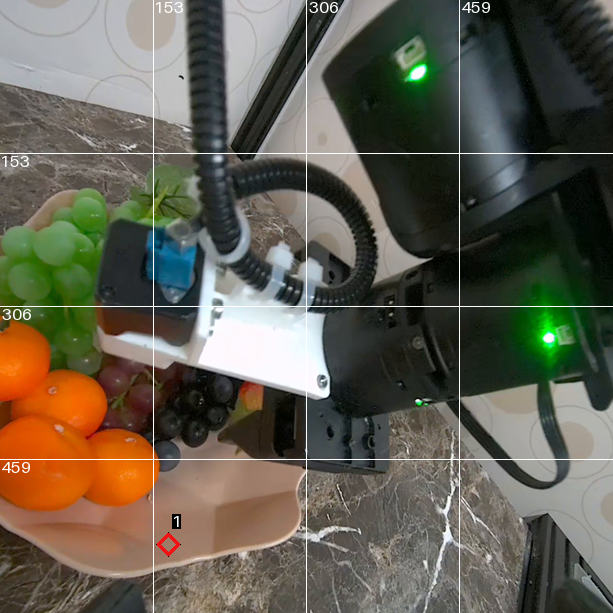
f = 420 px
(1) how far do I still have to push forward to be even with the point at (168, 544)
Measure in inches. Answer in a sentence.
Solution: The approach-axis offset between the TCP and the point at (168, 544) is 3.7 inches.
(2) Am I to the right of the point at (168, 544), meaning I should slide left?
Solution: Yep.
